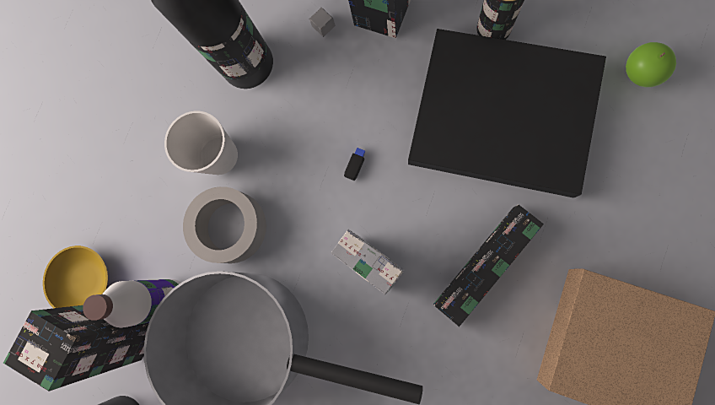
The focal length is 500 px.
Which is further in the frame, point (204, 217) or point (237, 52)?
point (204, 217)

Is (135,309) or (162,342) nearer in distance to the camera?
(135,309)

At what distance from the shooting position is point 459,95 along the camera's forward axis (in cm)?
73.7

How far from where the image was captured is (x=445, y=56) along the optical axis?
2.452 feet

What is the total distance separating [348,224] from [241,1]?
0.418m

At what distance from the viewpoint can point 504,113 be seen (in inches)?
28.60

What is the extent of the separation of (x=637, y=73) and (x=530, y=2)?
0.197 metres

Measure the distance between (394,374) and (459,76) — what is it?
1.477 feet

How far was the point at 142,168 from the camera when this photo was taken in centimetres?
81.2

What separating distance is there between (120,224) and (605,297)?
729mm

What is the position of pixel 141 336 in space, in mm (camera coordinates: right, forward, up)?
(-318, 731, -196)

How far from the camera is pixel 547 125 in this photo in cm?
71.8

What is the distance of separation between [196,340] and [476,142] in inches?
20.39

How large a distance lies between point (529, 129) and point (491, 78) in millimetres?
94

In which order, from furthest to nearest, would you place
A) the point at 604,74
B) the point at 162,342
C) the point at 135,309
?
the point at 604,74, the point at 162,342, the point at 135,309

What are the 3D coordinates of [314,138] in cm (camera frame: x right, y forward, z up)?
(-6.8, 78.8, 10.1)

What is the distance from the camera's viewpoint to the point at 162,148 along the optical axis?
0.813 metres

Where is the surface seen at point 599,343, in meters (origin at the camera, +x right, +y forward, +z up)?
(0.314, 0.644, -0.183)

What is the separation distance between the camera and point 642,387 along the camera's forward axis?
0.632 metres

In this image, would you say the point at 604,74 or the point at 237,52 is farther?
the point at 604,74

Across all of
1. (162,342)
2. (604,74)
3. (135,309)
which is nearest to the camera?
(135,309)

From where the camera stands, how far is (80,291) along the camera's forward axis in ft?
2.596

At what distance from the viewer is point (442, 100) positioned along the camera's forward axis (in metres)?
0.739
